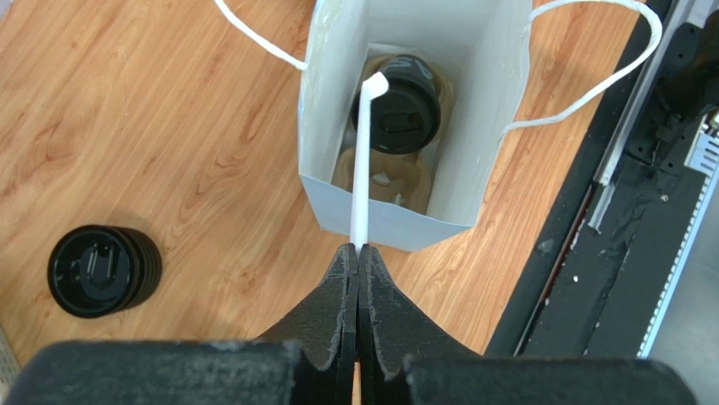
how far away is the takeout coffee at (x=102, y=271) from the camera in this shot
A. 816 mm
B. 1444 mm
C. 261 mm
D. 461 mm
D
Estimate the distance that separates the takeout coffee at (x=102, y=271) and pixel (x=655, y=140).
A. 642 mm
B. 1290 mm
A
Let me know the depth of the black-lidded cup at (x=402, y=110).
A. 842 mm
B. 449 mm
B
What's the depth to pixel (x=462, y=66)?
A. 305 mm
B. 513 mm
B
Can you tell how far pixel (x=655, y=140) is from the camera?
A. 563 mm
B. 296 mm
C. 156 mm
A
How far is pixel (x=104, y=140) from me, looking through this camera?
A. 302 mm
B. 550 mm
B
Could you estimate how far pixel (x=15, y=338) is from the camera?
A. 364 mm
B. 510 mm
B
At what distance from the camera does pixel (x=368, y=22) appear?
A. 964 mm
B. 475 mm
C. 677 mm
B
